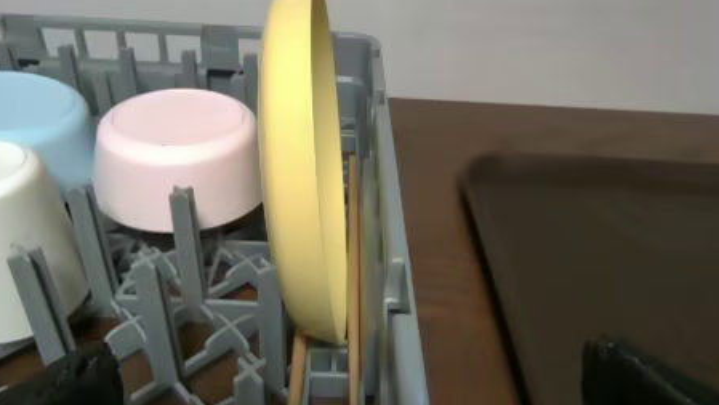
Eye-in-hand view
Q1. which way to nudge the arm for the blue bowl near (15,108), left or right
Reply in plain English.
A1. Looks like left.

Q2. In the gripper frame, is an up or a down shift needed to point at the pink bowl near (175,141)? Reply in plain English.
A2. It's down.

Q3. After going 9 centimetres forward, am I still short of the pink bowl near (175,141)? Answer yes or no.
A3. Yes.

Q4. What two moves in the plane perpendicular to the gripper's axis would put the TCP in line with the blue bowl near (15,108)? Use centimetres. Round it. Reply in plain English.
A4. Move 21 centimetres left and 3 centimetres down.

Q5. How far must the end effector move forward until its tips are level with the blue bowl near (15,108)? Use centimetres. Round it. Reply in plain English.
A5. Roughly 24 centimetres.

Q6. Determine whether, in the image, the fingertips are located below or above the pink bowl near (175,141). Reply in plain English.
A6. The fingertips appear below the pink bowl near (175,141) in the image.

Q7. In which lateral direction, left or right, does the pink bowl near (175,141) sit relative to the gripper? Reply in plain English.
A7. Going by the photo, left.

